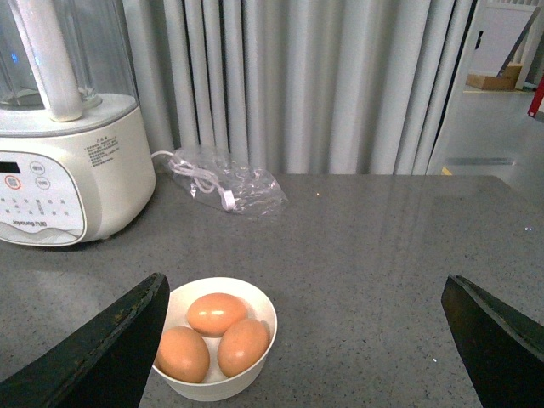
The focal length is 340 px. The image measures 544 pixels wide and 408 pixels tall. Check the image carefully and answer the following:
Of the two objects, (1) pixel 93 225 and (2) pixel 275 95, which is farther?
(2) pixel 275 95

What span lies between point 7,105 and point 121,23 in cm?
21.9

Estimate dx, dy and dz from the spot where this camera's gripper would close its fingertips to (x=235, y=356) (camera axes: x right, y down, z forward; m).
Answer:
(-0.038, 0.100, 0.178)

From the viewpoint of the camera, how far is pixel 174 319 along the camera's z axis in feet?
1.072

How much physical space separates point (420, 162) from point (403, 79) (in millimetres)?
177

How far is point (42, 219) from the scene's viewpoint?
0.416 metres

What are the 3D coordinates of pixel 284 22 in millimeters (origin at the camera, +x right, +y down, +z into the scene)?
(20, -312, 564)

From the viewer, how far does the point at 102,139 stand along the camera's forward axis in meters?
0.411

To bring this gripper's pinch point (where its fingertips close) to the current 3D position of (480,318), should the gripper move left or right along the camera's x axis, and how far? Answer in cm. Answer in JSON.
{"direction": "right", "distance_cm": 4.4}

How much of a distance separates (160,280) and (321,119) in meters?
0.611

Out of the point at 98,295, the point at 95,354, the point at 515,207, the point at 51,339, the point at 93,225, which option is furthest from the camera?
the point at 515,207

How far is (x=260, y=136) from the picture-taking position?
64.7cm

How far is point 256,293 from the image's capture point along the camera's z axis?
336 mm

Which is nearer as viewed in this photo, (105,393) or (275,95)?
(105,393)

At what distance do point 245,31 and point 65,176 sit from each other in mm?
350

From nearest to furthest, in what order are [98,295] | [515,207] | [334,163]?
[98,295] < [515,207] < [334,163]

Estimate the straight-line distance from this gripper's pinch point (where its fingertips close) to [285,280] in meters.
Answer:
0.322

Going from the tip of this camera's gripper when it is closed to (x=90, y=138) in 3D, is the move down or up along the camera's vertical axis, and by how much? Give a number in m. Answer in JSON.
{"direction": "up", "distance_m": 0.104}

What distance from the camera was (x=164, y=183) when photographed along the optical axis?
2.114 ft

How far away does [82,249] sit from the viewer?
0.467 meters

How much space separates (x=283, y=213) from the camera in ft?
1.812

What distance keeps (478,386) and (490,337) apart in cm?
1.5

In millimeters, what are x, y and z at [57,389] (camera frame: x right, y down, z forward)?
(-37, 32, 58)

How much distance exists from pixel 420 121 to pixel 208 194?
0.412m

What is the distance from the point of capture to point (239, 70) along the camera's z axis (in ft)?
1.875

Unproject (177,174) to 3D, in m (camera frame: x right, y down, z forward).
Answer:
(-0.180, -0.063, 0.639)

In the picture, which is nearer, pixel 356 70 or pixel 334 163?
pixel 356 70
